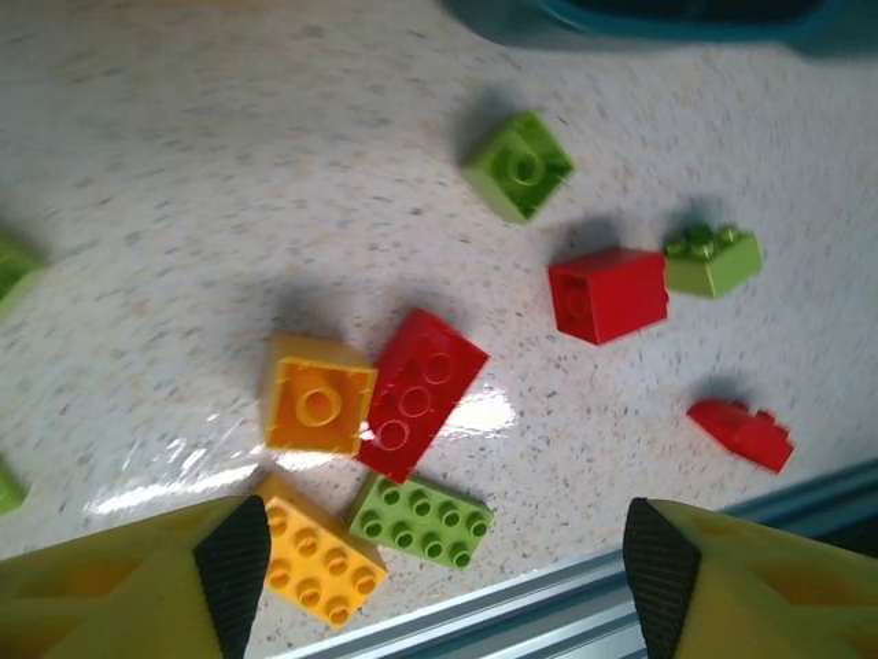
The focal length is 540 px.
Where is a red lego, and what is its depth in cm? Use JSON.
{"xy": [428, 364], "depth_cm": 21.0}
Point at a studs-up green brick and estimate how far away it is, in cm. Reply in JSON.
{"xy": [419, 518], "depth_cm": 23.1}
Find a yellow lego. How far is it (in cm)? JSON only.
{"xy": [324, 569], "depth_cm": 21.4}
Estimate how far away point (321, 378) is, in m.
0.18
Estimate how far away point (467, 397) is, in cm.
24.4
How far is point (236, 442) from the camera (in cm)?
21.1
